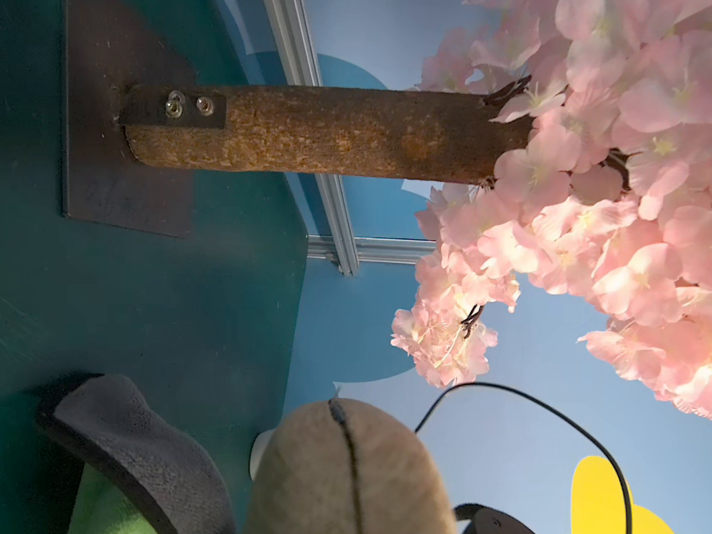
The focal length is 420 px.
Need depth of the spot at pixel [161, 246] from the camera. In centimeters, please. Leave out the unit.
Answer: 33.4
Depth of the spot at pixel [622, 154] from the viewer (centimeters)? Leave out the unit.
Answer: 21.9
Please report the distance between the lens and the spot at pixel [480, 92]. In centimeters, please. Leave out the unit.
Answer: 26.6
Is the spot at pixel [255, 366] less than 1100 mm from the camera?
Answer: yes
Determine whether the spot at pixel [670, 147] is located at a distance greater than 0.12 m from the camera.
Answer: yes
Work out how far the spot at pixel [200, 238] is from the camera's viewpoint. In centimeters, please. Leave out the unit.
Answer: 39.4
